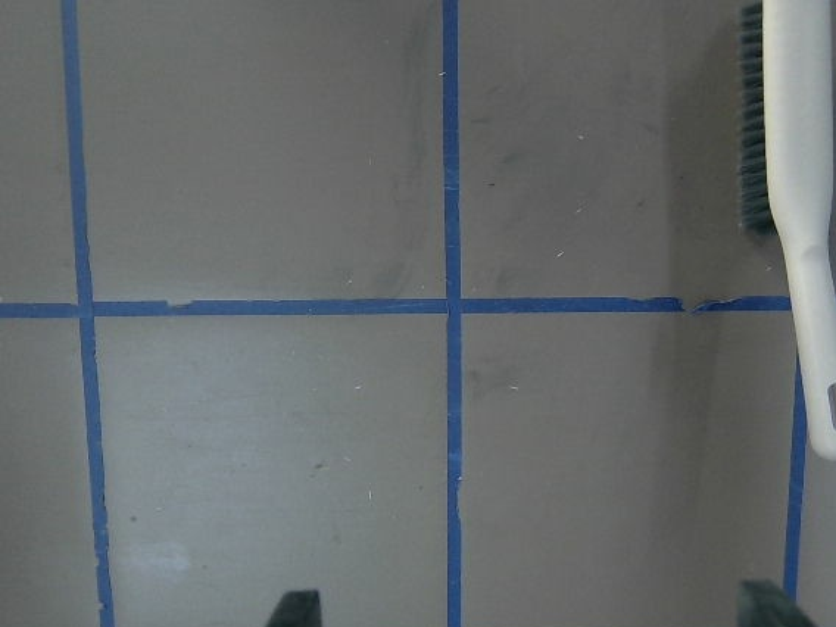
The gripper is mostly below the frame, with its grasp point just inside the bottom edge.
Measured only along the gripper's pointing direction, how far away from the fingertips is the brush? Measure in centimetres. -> approximately 24.5 centimeters
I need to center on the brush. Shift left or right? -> right
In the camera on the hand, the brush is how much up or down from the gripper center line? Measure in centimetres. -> 14.5 centimeters up
